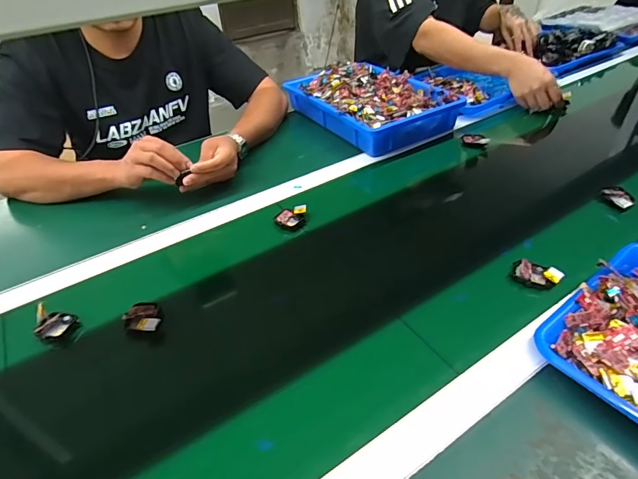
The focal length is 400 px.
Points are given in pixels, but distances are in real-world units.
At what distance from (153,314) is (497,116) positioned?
0.843 meters

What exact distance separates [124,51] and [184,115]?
0.569 ft

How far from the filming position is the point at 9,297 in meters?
0.541

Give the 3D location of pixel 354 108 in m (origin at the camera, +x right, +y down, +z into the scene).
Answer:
(0.071, -0.264, 0.806)

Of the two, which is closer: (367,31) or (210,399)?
(210,399)

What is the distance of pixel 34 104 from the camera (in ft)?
2.416

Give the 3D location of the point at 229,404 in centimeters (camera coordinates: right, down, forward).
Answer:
(-21.1, 38.9, 93.8)

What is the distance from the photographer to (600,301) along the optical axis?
1.419ft

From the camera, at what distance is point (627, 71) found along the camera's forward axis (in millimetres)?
1343

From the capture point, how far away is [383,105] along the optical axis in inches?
32.70

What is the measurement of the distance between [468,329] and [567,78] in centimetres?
89.9

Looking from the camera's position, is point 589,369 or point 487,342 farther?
point 487,342

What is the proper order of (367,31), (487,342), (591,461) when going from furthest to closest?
(367,31) → (487,342) → (591,461)

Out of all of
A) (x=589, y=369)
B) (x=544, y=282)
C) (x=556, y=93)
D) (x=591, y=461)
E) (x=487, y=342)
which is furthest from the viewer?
(x=556, y=93)

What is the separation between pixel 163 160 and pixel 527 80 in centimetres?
74.8

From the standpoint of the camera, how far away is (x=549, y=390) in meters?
0.393

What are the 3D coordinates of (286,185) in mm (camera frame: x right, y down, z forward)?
(-57, -95, 708)

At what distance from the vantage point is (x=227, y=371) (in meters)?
0.955

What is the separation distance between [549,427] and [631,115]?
58.03 inches

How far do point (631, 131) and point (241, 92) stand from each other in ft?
4.487

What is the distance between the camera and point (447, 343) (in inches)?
17.44

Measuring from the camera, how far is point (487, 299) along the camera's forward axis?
48.6 centimetres

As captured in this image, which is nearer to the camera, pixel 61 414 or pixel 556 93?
pixel 61 414
